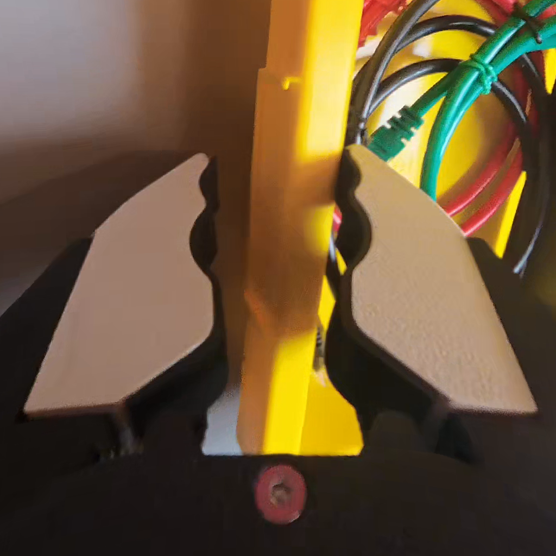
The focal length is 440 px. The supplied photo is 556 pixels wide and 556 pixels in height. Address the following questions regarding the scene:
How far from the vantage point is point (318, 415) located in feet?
0.645

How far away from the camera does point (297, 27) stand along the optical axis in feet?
0.316

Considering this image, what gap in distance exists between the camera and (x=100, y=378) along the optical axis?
7.1 centimetres

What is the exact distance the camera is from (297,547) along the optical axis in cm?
5.3

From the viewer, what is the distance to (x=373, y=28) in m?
0.133

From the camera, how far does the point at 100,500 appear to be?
0.055m

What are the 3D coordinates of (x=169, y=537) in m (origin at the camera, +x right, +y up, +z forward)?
(-0.011, -0.026, 0.053)

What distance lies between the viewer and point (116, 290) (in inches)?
3.27

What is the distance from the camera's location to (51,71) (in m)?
0.121

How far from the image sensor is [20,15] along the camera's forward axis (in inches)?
4.37

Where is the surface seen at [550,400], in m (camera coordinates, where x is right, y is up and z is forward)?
(0.039, -0.016, 0.068)

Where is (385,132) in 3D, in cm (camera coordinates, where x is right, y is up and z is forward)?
(4.0, 5.6, 15.6)
